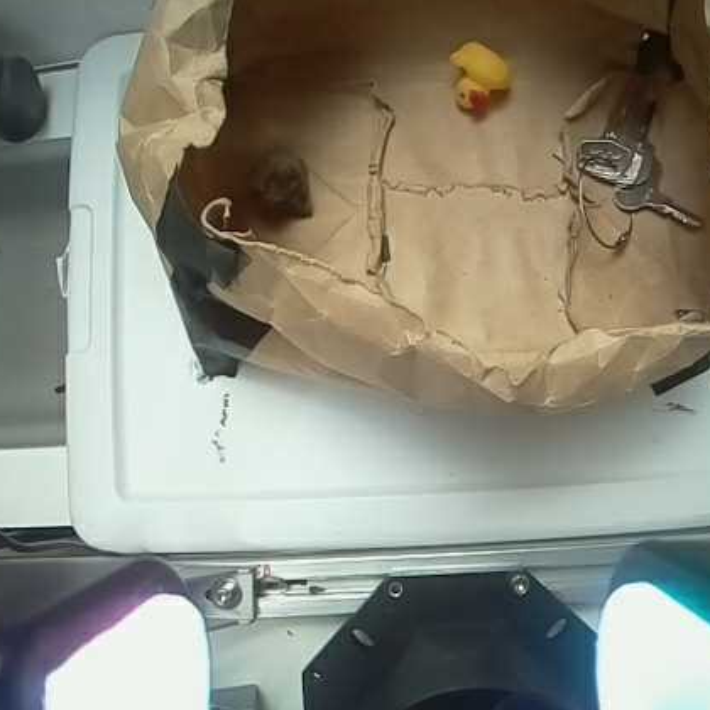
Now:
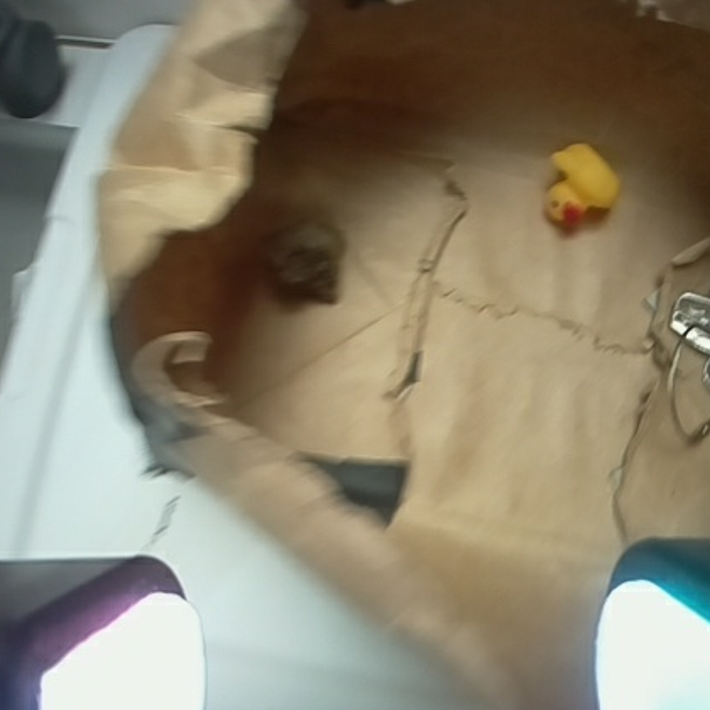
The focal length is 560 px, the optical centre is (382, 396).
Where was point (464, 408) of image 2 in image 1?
[430, 271]
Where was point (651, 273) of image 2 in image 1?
[554, 131]
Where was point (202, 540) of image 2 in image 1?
[253, 422]
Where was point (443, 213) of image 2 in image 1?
[378, 125]
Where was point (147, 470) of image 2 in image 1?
[201, 378]
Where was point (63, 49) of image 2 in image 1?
[41, 77]
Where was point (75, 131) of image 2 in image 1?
[70, 138]
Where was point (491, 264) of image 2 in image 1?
[425, 155]
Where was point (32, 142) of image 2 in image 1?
[38, 157]
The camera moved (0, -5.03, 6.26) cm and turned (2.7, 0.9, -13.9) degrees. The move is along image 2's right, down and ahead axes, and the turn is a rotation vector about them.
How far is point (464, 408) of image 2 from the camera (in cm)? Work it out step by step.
Same point in image 1: (430, 271)
Lens distortion: small
With the camera's turn undone = (430, 271) rotated by (-2.7, -0.9, 13.9) degrees = (446, 312)
Disparity in y = 312 − 408 = -96 px
Pixels from centre = 312 − 396 = -84 px
Depth = (focal length × move down − pixels from centre × move ahead) / disparity = (560 × (-5.03) − (-84) × 6.26) / (-96) = (-2816.8 − (-525.84)) / (-96) = -2290.96 / (-96) = 23.9 cm
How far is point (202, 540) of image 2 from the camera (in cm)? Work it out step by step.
Same point in image 1: (253, 422)
Lens distortion: small
With the camera's turn undone = (253, 422) rotated by (-2.7, -0.9, 13.9) degrees = (238, 415)
Disparity in y = 415 − 540 = -125 px
Pixels from centre = 415 − 396 = 19 px
Depth = (focal length × move down − pixels from centre × move ahead) / disparity = (560 × (-5.03) − 19 × 6.26) / (-125) = (-2816.8 − 118.94) / (-125) = -2935.74 / (-125) = 23.5 cm
